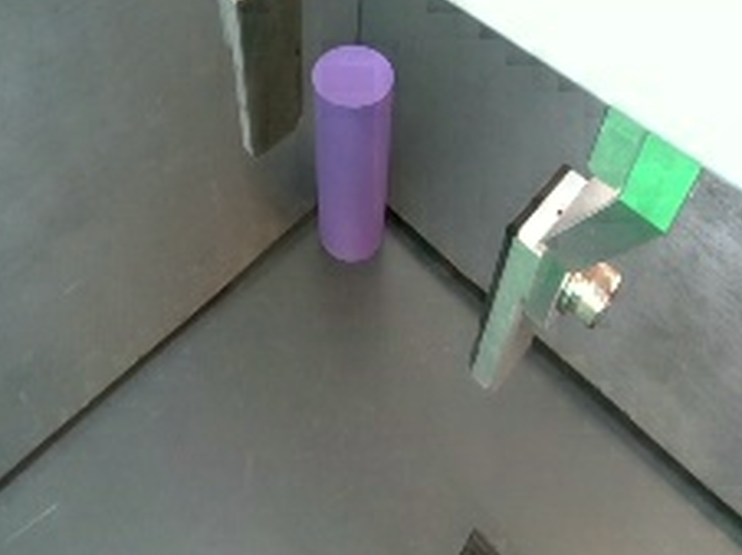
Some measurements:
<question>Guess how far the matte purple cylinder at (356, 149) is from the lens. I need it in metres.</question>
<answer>Estimated at 0.319 metres.</answer>
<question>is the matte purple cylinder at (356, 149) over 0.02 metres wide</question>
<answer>yes</answer>
